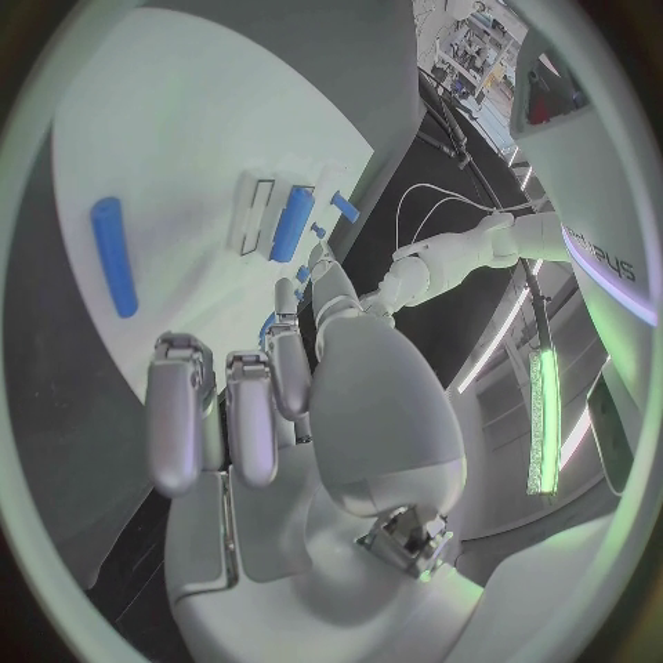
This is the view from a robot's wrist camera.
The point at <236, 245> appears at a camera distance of 14.1 centimeters.
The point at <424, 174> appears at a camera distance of 56.3 centimeters.
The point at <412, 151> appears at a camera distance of 54.1 centimeters.
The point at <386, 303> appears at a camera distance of 39.2 centimeters.
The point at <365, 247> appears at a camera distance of 77.8 centimeters.
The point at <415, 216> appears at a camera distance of 64.8 centimeters.
